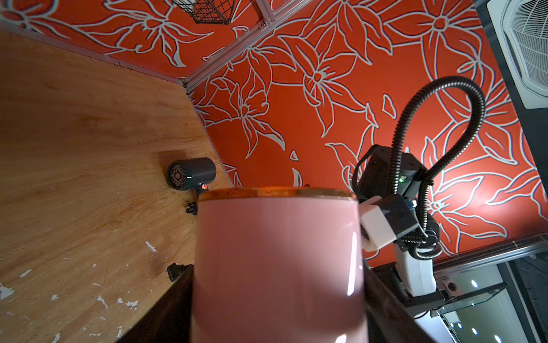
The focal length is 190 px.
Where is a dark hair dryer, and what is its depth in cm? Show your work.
Pixel: (191, 173)
Edge pixels: (167, 180), (215, 175)
Size in pixels = sqrt((215 - 167)^2 + (180 - 175)^2) = 48 px
Real size: about 12.2 cm
Distance from the camera = focal length * real size / size in pixels = 190 * 12.2 / 48 = 48.3 cm
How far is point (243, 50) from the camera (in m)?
0.723
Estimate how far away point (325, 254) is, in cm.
6.3
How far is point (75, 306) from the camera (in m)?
0.262
